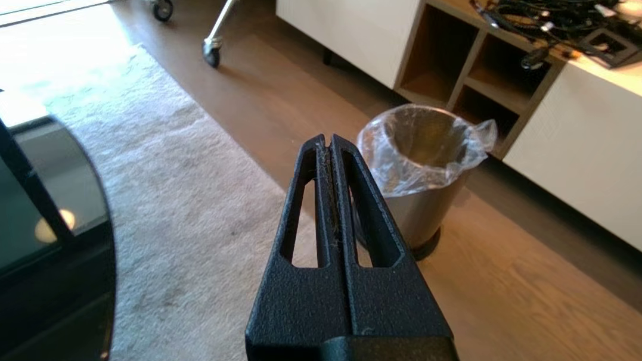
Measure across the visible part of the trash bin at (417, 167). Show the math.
Physical span ≈ 22.2 cm
Endpoints: (359, 134), (458, 191)
Span in pixels = √((458 − 359)² + (191 − 134)²) = 114 px
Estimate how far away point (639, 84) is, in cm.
75.2
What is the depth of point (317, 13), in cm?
136.4
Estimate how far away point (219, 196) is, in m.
1.020
